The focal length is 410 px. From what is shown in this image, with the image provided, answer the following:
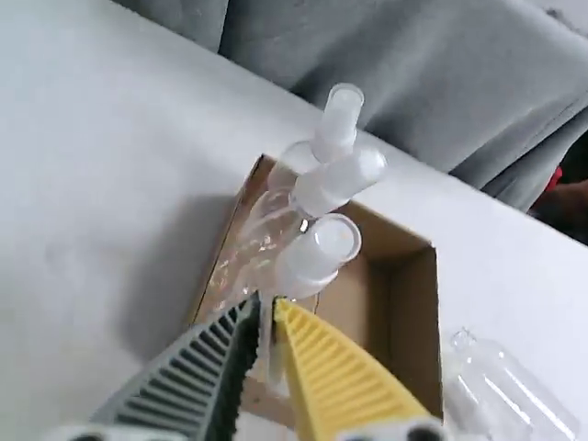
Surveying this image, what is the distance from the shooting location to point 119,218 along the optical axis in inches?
10.52

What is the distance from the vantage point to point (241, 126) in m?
0.373

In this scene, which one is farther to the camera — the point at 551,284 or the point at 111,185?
the point at 551,284

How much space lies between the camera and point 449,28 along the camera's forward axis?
39.1 centimetres

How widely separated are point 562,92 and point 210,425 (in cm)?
47.0

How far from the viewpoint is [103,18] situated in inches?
14.84

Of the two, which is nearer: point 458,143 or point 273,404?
point 273,404

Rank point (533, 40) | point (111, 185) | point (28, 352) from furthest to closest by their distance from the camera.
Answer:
1. point (533, 40)
2. point (111, 185)
3. point (28, 352)

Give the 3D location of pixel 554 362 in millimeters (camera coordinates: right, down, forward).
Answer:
(231, 124, 369)

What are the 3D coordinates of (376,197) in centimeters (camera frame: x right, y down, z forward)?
(7.8, -2.5, 39.9)

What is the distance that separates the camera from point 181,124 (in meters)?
0.340

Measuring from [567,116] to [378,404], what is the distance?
46.1 centimetres

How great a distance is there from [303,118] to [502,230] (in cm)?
25.1

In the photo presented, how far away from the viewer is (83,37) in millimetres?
350

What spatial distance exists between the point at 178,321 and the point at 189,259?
1.68 inches

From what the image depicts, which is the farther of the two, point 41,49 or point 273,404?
point 41,49

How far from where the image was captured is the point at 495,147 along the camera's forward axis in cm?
47.2

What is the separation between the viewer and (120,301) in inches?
9.36

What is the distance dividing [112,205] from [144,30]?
21.0 cm

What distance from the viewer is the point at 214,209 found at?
0.303 meters

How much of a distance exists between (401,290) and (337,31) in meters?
0.263

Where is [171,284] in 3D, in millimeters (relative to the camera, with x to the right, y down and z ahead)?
(-77, 38, 256)

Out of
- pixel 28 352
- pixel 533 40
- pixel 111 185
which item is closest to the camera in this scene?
pixel 28 352
